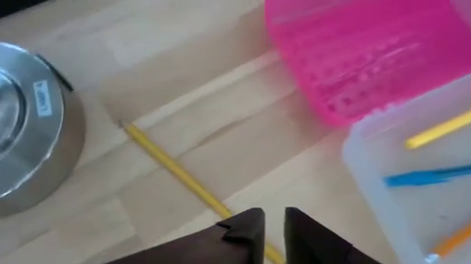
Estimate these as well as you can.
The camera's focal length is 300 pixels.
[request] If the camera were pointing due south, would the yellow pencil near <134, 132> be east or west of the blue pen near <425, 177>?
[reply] east
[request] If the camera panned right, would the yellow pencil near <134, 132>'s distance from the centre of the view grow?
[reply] yes
